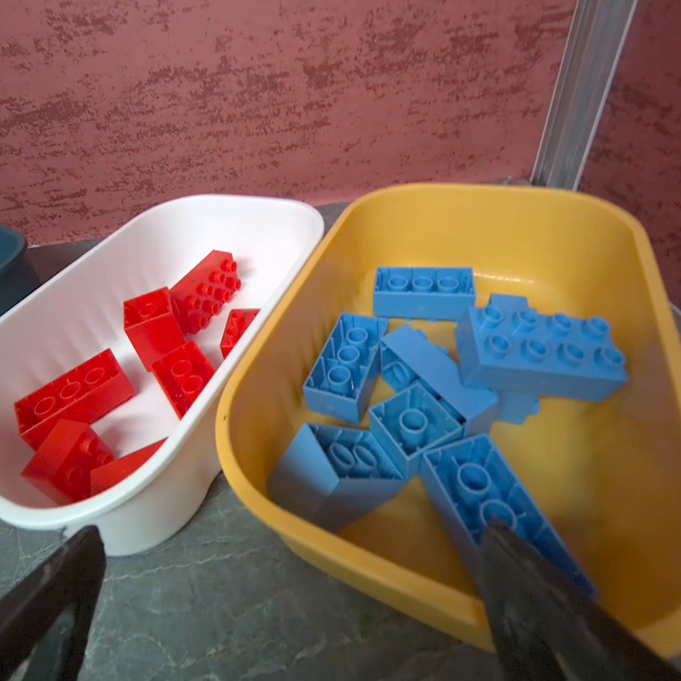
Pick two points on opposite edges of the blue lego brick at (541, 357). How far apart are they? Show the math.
Physical span ~ 3.5 cm
Opposite edges: (537, 394), (546, 315)
Span in the image = sqrt((546 - 537)**2 + (394 - 315)**2) = 80 px
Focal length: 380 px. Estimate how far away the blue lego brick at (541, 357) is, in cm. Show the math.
Distance = focal length * physical span / span in the image = 380 * 3.5 / 80 = 16.6 cm
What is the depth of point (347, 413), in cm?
21.2
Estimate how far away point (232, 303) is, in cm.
31.6
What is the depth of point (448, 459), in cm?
16.9
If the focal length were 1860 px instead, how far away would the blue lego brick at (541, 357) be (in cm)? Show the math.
Distance = focal length * physical span / span in the image = 1860 * 3.5 / 80 = 81.4 cm
